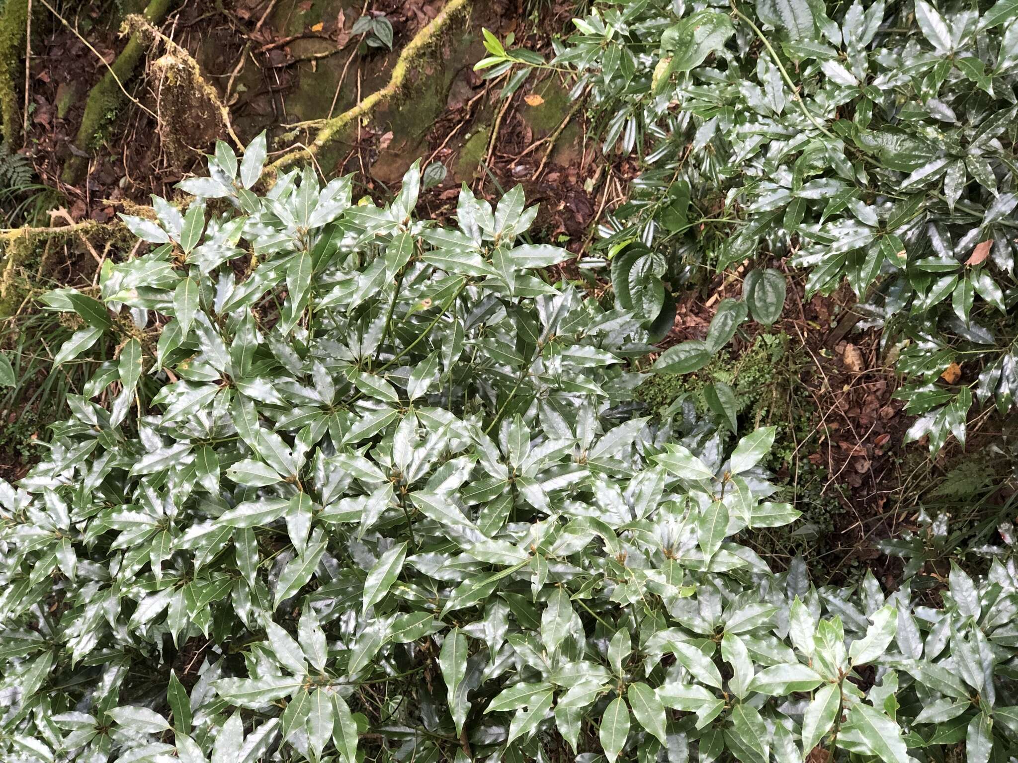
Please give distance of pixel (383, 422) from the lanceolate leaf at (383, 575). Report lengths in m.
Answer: Approx. 0.27 metres.
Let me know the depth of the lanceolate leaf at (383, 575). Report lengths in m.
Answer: Approx. 1.53 metres.
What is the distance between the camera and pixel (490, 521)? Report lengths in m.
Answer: Approx. 1.57 metres.
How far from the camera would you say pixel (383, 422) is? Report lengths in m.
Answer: Approx. 1.64 metres.
